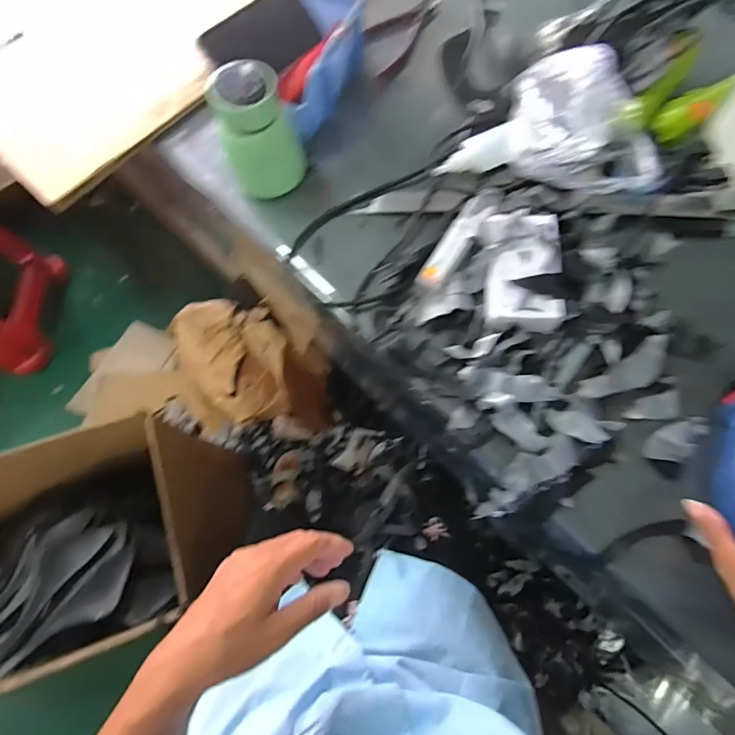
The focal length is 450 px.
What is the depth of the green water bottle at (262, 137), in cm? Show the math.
Edge pixels: (231, 61), (279, 197)
Actual size ≈ 15.7 cm
Size in the image = √((279 − 231)² + (197 − 61)²) = 144 px
Distance from the camera = focal length × actual size / size in the image = 450 × 15.7 / 144 = 49.1 cm
